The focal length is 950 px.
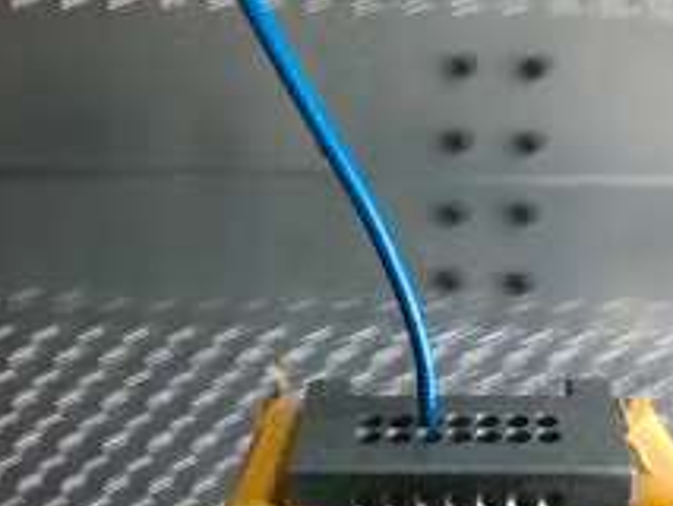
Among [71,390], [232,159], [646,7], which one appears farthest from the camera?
[71,390]

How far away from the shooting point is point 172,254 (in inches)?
16.79

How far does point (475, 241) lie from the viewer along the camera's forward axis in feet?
1.347

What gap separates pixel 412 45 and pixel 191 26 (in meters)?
0.091

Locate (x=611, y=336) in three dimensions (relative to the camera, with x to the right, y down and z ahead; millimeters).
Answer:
(122, 37, 412)

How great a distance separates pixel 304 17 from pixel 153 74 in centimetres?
6.8

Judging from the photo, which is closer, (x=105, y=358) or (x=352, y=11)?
(x=352, y=11)

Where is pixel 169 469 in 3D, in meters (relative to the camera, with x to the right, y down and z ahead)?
(-0.077, 0.100, 0.446)

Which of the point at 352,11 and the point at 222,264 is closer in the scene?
the point at 352,11

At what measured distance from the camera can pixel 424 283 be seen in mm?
416

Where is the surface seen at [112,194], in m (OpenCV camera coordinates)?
(-0.095, -0.025, 0.424)

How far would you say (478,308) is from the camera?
416 millimetres

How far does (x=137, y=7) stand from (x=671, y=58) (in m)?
0.221

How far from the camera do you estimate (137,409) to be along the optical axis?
442 mm

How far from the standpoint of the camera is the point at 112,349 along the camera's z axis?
0.438 meters

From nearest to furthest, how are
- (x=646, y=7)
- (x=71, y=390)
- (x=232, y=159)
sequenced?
(x=646, y=7), (x=232, y=159), (x=71, y=390)

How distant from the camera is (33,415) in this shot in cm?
44.7

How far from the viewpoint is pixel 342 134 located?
0.408m

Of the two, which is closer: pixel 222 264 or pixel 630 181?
pixel 630 181

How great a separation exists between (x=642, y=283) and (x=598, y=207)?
0.040 metres

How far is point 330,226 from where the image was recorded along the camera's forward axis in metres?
0.416

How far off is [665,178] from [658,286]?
0.047 meters

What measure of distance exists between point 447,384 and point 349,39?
0.511ft
